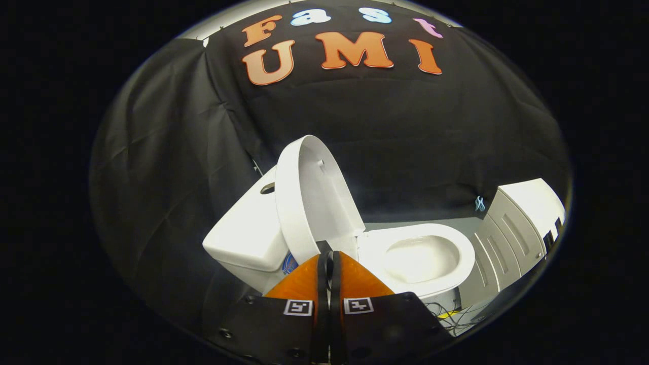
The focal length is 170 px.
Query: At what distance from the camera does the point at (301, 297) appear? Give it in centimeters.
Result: 7.8
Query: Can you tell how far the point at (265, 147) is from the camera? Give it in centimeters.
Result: 105.2
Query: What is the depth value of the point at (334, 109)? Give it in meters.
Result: 0.836
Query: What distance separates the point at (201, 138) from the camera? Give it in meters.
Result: 0.677
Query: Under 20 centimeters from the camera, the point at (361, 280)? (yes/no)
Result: yes
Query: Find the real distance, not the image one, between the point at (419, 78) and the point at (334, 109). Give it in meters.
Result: 0.574
